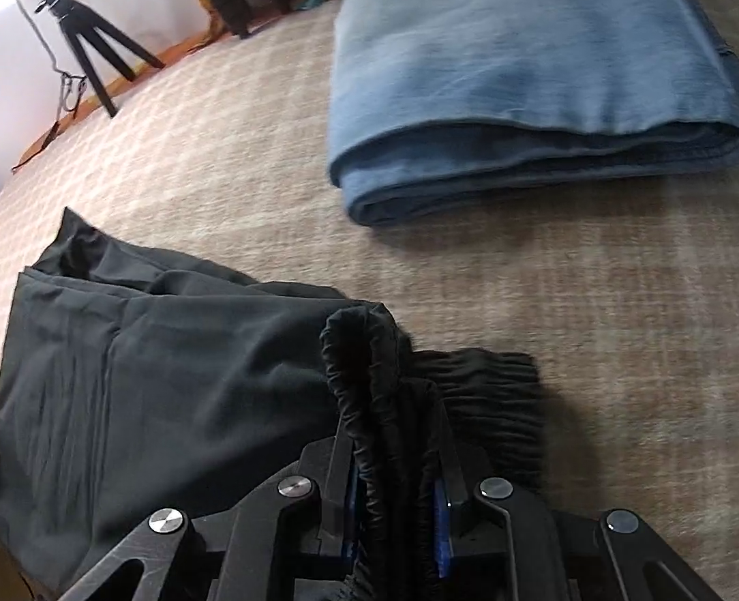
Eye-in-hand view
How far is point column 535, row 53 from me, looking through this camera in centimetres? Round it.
17 centimetres.
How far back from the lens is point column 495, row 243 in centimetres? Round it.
18 centimetres.
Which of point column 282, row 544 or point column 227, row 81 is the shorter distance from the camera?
Point column 282, row 544.
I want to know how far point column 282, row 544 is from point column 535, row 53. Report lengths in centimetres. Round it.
22 centimetres.
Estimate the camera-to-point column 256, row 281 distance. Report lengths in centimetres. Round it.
22 centimetres.
